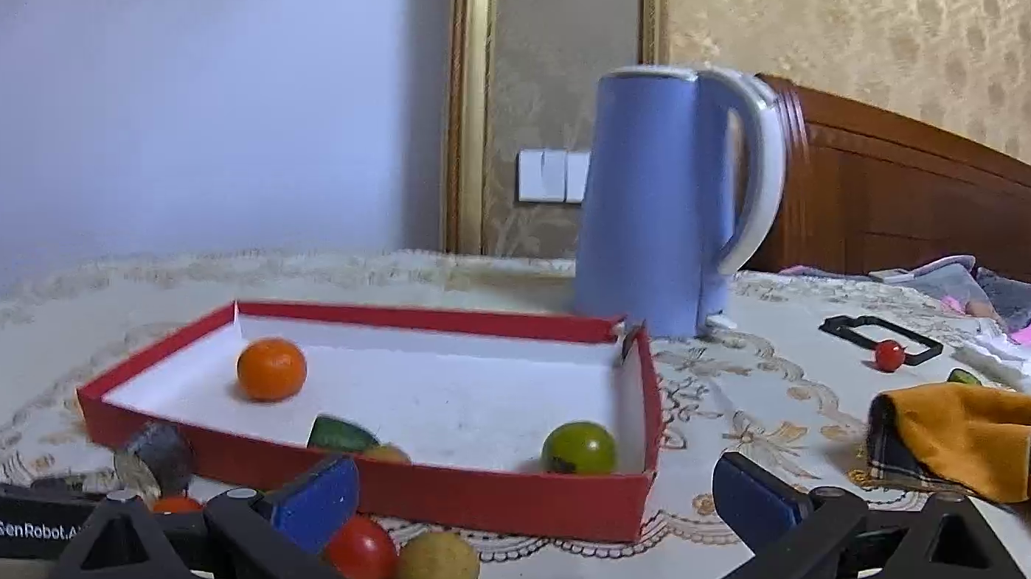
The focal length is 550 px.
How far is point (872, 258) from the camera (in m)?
1.112
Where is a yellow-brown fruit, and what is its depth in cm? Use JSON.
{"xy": [438, 569], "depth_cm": 17.4}
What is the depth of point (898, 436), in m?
0.258
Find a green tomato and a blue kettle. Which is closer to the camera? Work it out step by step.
Green tomato: pixel (578, 447), depth ≈ 24.0 cm
Blue kettle: pixel (669, 204), depth ≈ 43.8 cm
Depths: 24.0 < 43.8
Closer: green tomato
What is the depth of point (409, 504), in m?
0.218
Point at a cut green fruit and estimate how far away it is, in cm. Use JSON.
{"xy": [341, 432], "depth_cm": 24.5}
